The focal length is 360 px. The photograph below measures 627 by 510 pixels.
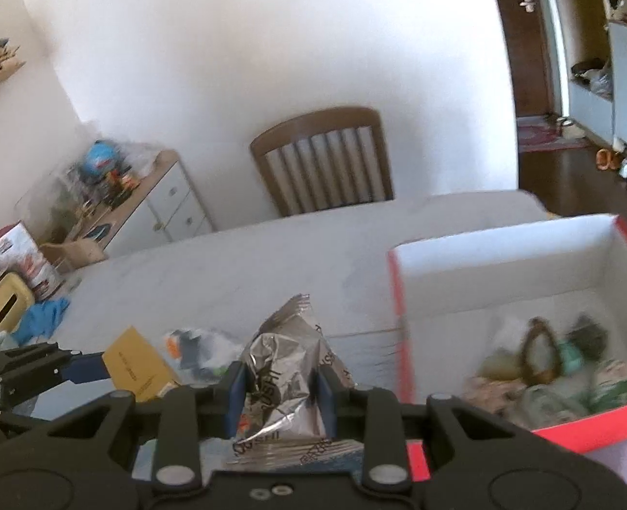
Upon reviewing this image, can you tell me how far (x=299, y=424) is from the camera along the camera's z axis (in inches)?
4.81

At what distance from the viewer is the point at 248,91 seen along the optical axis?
1.156m

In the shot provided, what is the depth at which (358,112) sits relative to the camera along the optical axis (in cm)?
109.2

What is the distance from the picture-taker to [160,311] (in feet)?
1.886

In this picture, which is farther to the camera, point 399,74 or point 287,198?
point 287,198

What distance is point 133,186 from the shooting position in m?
1.125

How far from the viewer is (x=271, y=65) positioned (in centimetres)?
109.4

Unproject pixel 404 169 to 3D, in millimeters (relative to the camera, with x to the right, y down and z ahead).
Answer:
(343, -322, 1299)

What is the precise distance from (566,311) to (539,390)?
4.96 inches

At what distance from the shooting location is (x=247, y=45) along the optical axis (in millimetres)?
1051

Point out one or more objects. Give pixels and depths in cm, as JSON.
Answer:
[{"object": "crumpled silver foil packet", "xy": [286, 358], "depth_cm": 13.8}, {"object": "pale table", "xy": [280, 257], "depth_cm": 59.4}, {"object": "cluttered sideboard", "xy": [131, 188], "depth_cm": 111.8}, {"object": "wooden chair", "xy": [324, 160], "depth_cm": 123.6}, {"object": "white plastic bag", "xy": [197, 343], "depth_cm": 41.4}]

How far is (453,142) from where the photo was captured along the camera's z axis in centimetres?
121.3

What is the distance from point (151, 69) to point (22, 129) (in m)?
0.522

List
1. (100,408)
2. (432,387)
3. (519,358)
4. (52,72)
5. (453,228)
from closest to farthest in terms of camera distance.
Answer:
(100,408) → (519,358) → (432,387) → (453,228) → (52,72)

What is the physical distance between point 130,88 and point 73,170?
1.237 ft

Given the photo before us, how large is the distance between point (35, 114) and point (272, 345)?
141.5cm

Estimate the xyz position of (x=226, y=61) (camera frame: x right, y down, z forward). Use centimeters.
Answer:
(-28.2, -66.8, 108.7)

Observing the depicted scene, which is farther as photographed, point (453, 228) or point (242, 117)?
point (242, 117)
